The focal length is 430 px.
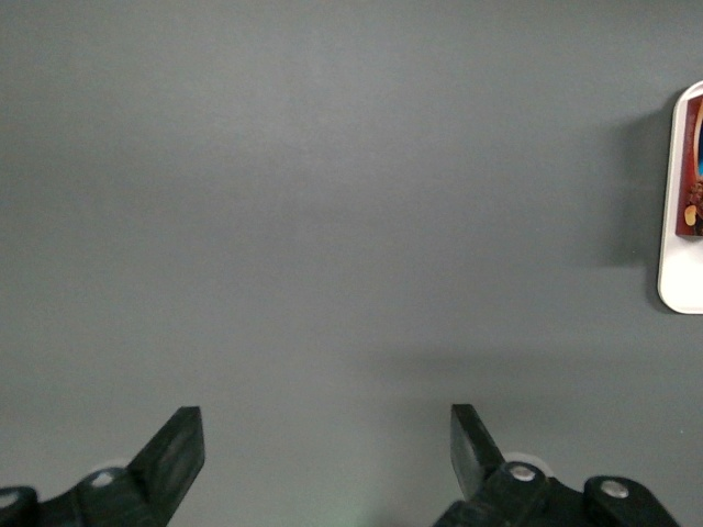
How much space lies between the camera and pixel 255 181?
21.40 inches

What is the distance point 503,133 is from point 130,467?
0.522m

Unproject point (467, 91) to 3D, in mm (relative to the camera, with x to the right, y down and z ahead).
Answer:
(136, -215, 513)

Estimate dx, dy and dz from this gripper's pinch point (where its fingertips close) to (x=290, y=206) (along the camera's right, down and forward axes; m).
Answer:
(-0.070, -0.133, 0.386)

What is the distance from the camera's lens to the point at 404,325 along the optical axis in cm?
57.8

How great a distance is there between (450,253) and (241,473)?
44.3cm

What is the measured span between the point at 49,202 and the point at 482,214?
563 mm

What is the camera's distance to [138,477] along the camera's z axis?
0.374 feet

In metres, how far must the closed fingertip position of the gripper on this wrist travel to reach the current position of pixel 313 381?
0.450

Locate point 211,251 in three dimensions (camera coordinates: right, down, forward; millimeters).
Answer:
(-190, -23, 564)

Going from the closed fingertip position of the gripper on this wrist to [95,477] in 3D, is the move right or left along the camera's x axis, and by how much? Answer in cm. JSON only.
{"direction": "left", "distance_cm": 5.3}

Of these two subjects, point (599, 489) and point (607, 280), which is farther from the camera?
point (607, 280)

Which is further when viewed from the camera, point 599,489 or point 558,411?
point 558,411

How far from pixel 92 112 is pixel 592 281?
0.673 metres

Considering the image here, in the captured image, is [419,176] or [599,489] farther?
[419,176]

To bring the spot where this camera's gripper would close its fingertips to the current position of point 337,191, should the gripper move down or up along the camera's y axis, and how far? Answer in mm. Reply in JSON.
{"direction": "up", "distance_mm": 152}

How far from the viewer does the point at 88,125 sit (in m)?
0.532

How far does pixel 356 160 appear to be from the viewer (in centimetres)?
53.5

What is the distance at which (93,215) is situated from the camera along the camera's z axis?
1.825 ft

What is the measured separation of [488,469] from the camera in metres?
0.110

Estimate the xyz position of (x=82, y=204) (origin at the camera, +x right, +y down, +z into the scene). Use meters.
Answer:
(-0.355, -0.084, 0.553)

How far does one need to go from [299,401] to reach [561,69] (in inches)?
21.45

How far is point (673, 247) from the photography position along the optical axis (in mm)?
536

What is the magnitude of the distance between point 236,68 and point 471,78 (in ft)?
0.935

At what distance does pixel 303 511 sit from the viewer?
635 millimetres
